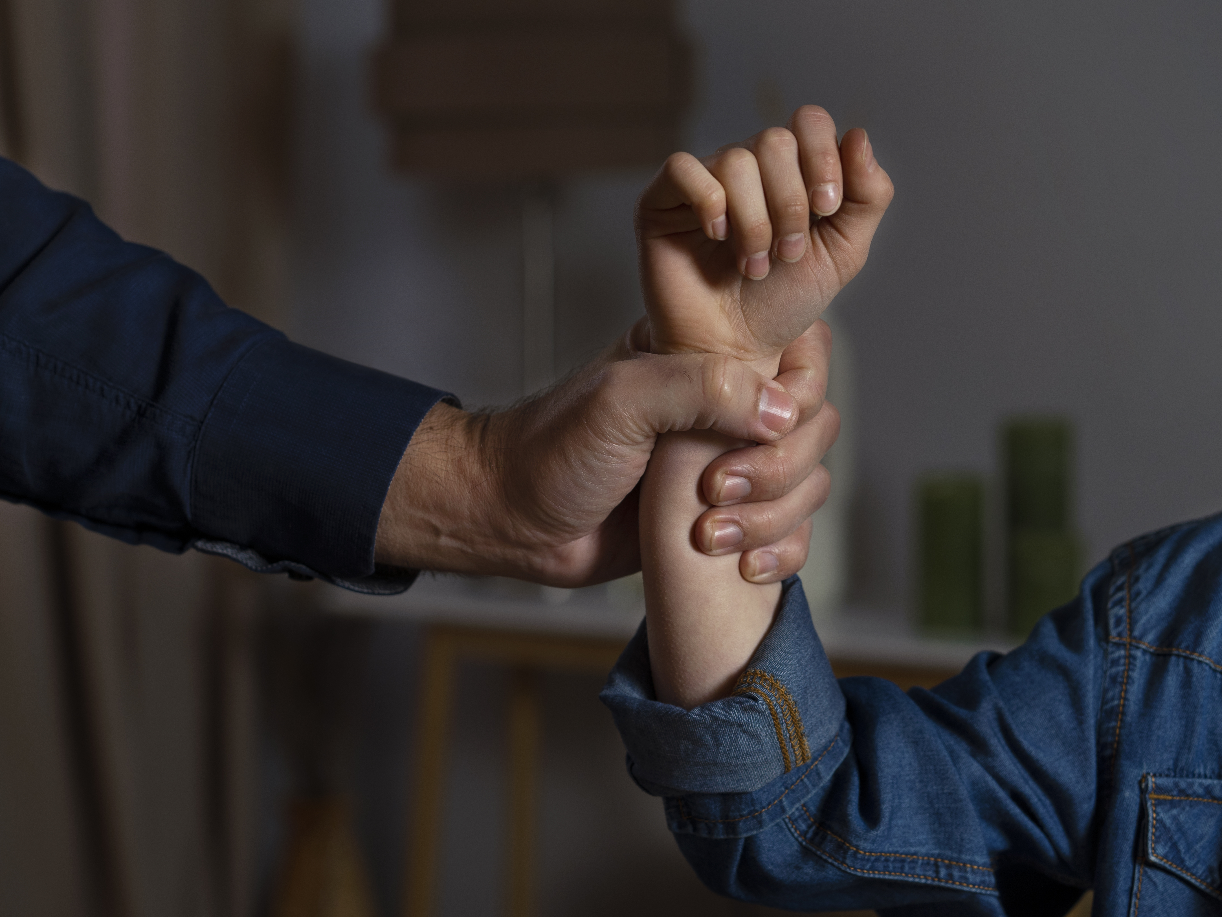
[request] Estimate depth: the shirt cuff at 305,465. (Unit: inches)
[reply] Roughly 37.1 in.
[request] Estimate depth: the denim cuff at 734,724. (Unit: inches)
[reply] Roughly 33.9 in.
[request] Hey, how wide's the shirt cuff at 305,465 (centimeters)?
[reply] Looks like 10.9 cm.
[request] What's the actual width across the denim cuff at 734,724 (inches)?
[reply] The denim cuff at 734,724: about 4.0 in.
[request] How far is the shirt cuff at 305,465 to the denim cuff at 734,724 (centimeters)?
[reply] 25.1 cm or so.
